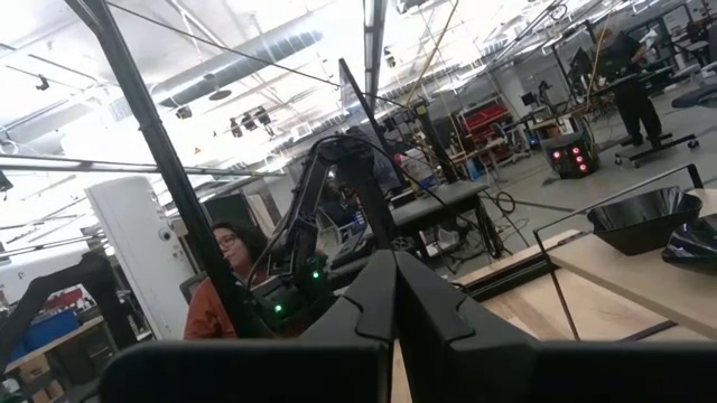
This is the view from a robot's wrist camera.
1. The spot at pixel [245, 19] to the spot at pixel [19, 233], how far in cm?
The Euclidean distance from the spot at pixel [245, 19] to the spot at pixel [19, 233] measures 330 centimetres.
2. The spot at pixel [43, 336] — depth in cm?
Relative to the camera, the spot at pixel [43, 336] sits at a depth of 304 centimetres.
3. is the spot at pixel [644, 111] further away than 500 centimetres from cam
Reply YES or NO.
NO
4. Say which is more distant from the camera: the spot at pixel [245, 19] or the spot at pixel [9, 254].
Of the spot at pixel [245, 19] and the spot at pixel [9, 254], the one sitting further away is the spot at pixel [9, 254].
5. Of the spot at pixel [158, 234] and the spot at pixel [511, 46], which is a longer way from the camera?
Between the spot at pixel [158, 234] and the spot at pixel [511, 46], the object deeper in the scene is the spot at pixel [511, 46].
